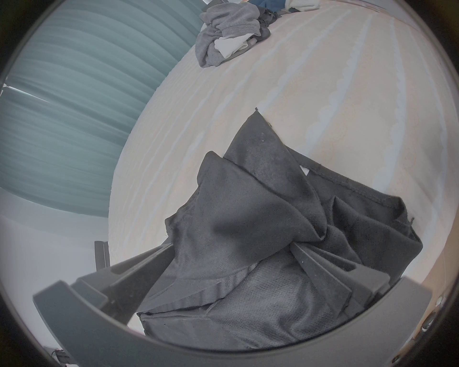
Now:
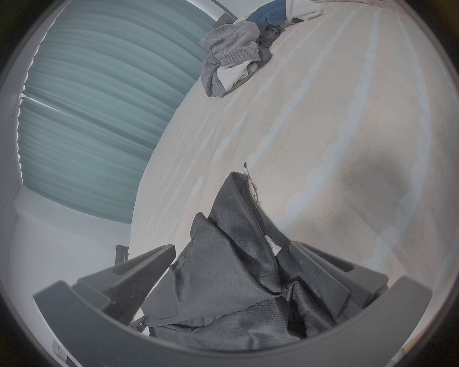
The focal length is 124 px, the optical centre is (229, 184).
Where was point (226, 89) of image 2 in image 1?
[224, 57]
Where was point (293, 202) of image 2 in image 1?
[311, 131]
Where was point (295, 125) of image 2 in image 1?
[301, 79]
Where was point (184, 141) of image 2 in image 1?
[172, 110]
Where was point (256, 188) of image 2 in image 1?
[271, 126]
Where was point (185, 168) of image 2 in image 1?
[177, 132]
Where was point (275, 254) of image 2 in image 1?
[304, 177]
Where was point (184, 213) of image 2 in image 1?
[180, 174]
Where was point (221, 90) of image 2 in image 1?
[218, 58]
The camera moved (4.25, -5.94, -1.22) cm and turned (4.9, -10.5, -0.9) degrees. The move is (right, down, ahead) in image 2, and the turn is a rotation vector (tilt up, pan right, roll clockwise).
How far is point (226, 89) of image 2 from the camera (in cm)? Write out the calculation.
Match in image 1: (224, 57)
Lens distortion: too large to triangulate
Depth ~ 25.1 cm
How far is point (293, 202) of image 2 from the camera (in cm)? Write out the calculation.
Match in image 1: (311, 131)
Lens distortion: too large to triangulate
Depth ~ 10.4 cm
